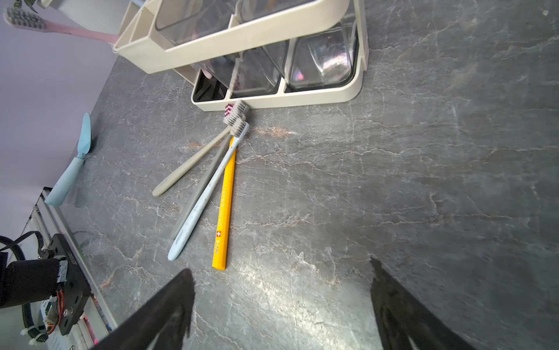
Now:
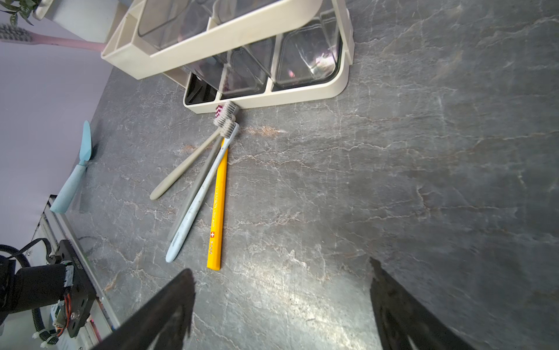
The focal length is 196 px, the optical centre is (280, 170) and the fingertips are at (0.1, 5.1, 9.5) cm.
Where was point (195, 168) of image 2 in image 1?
[200, 166]
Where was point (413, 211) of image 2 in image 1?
[426, 217]
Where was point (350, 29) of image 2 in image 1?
[366, 35]
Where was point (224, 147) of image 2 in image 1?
[232, 146]
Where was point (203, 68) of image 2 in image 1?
[213, 65]
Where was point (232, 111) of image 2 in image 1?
[242, 111]
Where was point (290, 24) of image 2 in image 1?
[315, 26]
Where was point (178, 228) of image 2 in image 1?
[182, 226]
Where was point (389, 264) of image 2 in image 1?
[401, 269]
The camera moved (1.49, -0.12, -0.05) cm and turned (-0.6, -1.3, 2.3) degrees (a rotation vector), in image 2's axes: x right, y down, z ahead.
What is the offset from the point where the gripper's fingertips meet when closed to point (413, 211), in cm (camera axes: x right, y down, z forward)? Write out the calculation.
Same point in image 1: (426, 217)
Lens distortion: small
Without the rotation = (426, 217) rotated by (0.6, 1.3, -2.3) degrees = (434, 210)
Parallax in x = 434 - 413 = 21 px
Pixels from centre = 434 - 280 = 154 px
Depth = (focal length * move right - pixels from centre * move ahead) / parallax = (196 * 1.49 - 154 * (-0.05)) / 21 = (292.04 - (-7.7)) / 21 = 299.74 / 21 = 14.3 cm
Right of the camera ≈ 9.7 cm
Down from the camera ≈ 2.8 cm
Offset = (right, down, depth) - fingertips = (9.7, 2.8, 14.3) - (0.1, 5.1, 9.5) = (9.6, -2.3, 4.8) cm
Between the fingers? no
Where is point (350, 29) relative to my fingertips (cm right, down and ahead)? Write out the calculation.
Same point in image 1: (366, 35)
Lens distortion: small
Without the rotation = (366, 35) rotated by (0.6, 1.3, -2.3) degrees = (366, 27)
Parallax in x = 366 - 350 = 16 px
Pixels from centre = 366 - 280 = 86 px
Depth = (focal length * move right - pixels from centre * move ahead) / parallax = (196 * 1.49 - 86 * (-0.05)) / 16 = (292.04 - (-4.3)) / 16 = 296.34 / 16 = 18.5 cm
Right of the camera ≈ 6.6 cm
Down from the camera ≈ -12.4 cm
Offset = (right, down, depth) - fingertips = (6.6, -12.4, 18.5) - (0.1, 5.1, 9.5) = (6.5, -17.5, 9.0) cm
Between the fingers? no
